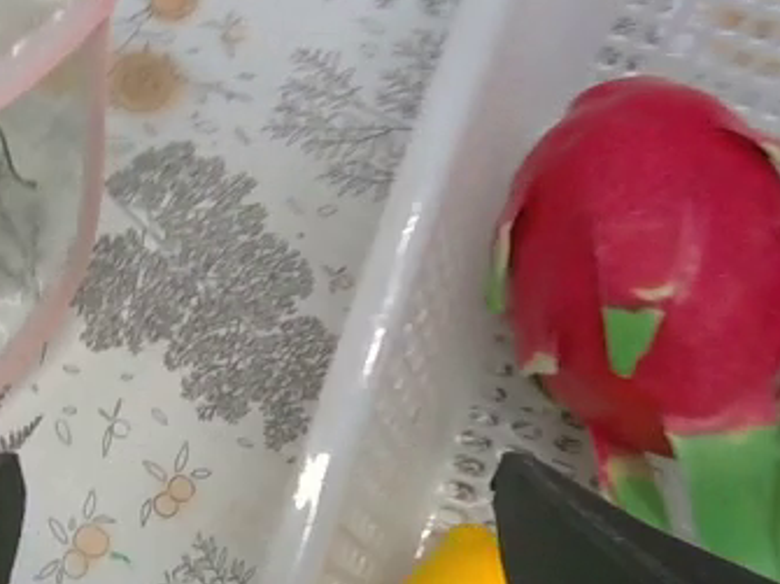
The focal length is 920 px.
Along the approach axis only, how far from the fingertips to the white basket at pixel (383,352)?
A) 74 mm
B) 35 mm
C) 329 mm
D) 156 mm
A

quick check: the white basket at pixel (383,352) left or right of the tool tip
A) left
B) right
B

